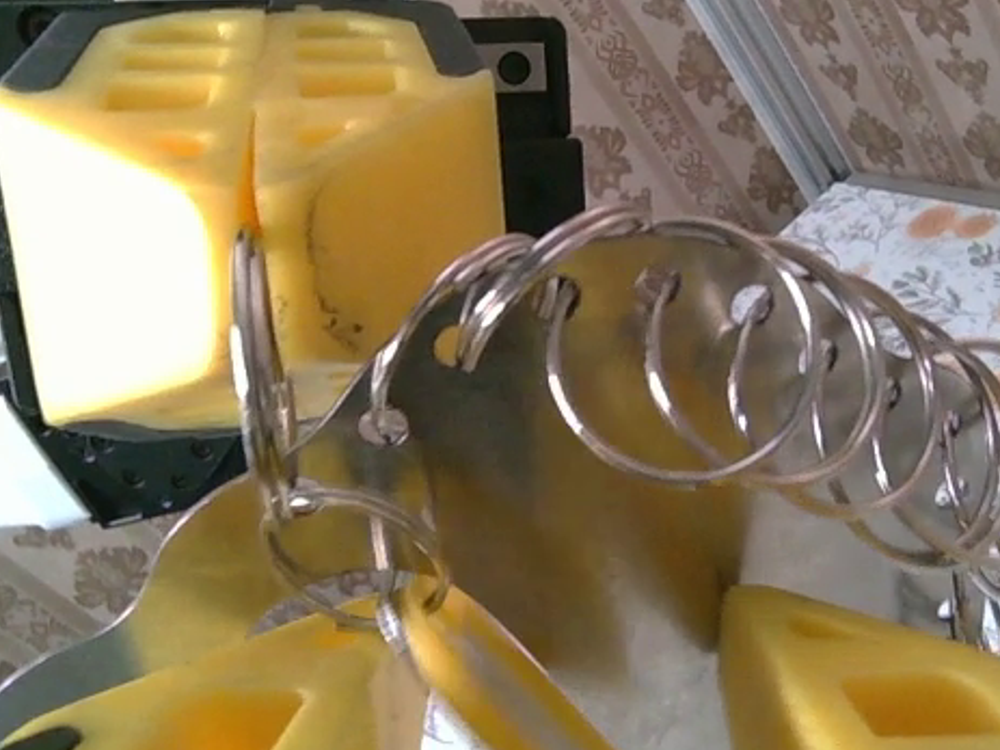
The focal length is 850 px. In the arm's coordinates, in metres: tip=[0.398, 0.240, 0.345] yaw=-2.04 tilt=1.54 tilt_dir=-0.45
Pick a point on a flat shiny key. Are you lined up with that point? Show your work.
Flat shiny key: at (517, 720)
Going straight down, the gripper lands at: (574, 627)
Error right in the image ≈ -0.002 m
Error up in the image ≈ -0.016 m
Image right, in the arm's axes = (cos(yaw), sin(yaw)) = (cos(-2.04), sin(-2.04)) = (-0.452, -0.892)
Image up, in the arm's axes = (-sin(yaw), cos(yaw)) = (0.892, -0.452)
Move = error right × image right + error up × image up = -0.002 × (-0.452, -0.892) + (-0.016) × (0.892, -0.452) = (-0.013, 0.009) m
Target = tip + move = (0.398, 0.240) + (-0.013, 0.009) = (0.385, 0.249) m
Distance to move = √((-0.013)² + 0.009²) = 0.016 m
Lined up (within 0.02 m)? 0.016 < 0.02, so yes
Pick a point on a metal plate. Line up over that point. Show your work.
Metal plate: at (579, 504)
Going straight down, the gripper lands at: (574, 627)
Error right in the image ≈ 0.012 m
Error up in the image ≈ -0.003 m
Image right, in the arm's axes = (cos(yaw), sin(yaw)) = (cos(-2.04), sin(-2.04)) = (-0.452, -0.892)
Image up, in the arm's axes = (-sin(yaw), cos(yaw)) = (0.892, -0.452)
Move = error right × image right + error up × image up = 0.012 × (-0.452, -0.892) + (-0.003) × (0.892, -0.452) = (-0.008, -0.009) m
Target = tip + move = (0.398, 0.240) + (-0.008, -0.009) = (0.390, 0.231) m
Distance to move = √((-0.008)² + (-0.009)²) = 0.012 m
Lined up before the move (within 0.02 m)? 0.012 < 0.02, so yes
